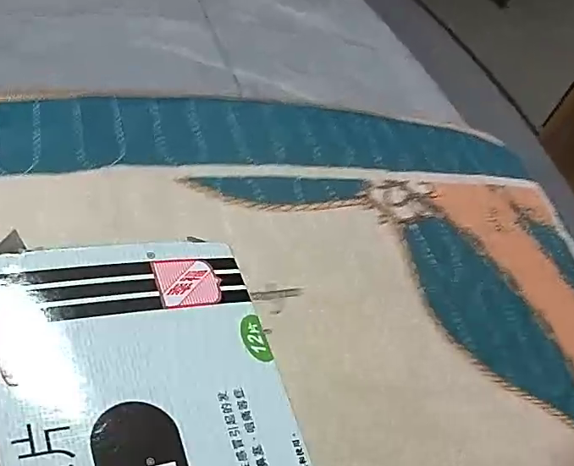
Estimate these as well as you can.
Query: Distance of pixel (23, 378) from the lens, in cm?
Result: 9.6 centimetres.
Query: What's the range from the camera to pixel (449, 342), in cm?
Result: 20.6 centimetres.
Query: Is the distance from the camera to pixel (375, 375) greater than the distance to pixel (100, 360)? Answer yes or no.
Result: Yes.
